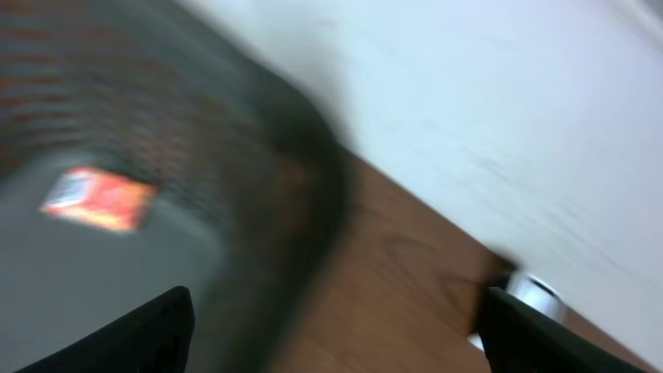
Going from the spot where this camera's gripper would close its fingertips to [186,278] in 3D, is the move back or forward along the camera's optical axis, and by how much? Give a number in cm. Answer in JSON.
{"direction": "forward", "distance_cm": 27.1}

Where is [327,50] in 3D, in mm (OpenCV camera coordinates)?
(-8, -170, 416)

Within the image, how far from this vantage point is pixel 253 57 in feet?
1.592

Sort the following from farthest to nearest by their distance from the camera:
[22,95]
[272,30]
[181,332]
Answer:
[272,30] → [22,95] → [181,332]

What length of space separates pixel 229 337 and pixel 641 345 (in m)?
0.746

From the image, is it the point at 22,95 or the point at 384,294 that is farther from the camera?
the point at 384,294

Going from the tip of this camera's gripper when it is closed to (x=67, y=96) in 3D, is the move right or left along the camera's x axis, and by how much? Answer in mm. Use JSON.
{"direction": "left", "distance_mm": 237}

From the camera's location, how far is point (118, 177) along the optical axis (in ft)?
1.150

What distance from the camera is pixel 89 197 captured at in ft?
1.087

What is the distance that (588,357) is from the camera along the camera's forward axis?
0.058m

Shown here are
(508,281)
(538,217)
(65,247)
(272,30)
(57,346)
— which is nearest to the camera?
(57,346)

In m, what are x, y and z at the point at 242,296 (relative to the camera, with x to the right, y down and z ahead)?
(-0.112, 0.135, 0.414)

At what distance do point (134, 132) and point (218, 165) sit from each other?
0.118 m

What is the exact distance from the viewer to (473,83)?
0.365 meters

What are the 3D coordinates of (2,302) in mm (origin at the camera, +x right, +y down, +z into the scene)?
(-299, 104, 301)

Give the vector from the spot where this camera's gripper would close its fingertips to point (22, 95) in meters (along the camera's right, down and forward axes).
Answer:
(-0.259, -0.110, 0.183)

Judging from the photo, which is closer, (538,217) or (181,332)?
(181,332)

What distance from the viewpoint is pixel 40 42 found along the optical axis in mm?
245

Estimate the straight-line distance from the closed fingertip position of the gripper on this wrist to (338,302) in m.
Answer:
0.384

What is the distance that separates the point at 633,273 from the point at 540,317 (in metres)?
0.573

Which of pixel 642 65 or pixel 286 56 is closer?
pixel 642 65

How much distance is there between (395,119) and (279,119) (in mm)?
184

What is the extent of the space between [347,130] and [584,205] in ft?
1.092

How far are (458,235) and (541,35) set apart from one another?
36.1cm

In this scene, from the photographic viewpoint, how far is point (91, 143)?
359 mm

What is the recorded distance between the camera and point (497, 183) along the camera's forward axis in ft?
1.526

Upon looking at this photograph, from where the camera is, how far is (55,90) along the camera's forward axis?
0.941 ft
